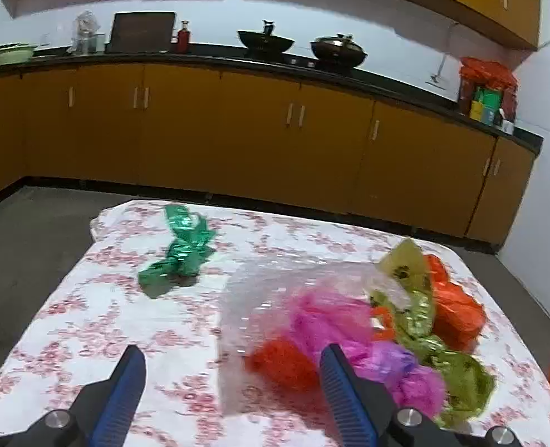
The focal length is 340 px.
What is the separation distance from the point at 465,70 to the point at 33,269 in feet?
8.779

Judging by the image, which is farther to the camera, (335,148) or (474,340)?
(335,148)

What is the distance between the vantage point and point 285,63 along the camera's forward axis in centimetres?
168.1

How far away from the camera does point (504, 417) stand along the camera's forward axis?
0.751ft

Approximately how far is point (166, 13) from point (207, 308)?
214.7cm

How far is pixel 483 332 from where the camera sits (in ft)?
1.143

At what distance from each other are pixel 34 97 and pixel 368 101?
1766 millimetres

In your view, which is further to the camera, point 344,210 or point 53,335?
point 344,210

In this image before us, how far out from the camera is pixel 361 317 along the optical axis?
0.702ft

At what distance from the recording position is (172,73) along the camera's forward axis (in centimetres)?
149.5

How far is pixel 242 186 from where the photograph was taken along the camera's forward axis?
1.759 metres

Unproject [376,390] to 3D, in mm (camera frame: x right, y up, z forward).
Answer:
(31, -47, 88)

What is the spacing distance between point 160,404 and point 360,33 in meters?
2.289

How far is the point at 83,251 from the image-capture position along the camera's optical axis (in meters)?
1.201

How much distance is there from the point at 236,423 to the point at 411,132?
1.743 metres

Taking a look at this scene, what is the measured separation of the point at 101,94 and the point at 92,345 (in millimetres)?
1652

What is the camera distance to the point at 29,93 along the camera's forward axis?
4.720ft

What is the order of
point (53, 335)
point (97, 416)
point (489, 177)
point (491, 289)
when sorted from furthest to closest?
point (489, 177) > point (491, 289) > point (53, 335) > point (97, 416)

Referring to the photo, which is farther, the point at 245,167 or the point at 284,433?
the point at 245,167

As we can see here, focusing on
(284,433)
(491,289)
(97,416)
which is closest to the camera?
(97,416)

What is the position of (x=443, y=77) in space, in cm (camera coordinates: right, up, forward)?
(119.1, 104.0, 202.9)

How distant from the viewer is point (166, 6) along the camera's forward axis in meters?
1.794

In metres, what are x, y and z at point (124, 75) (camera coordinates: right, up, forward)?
(-0.717, 0.761, 1.478)
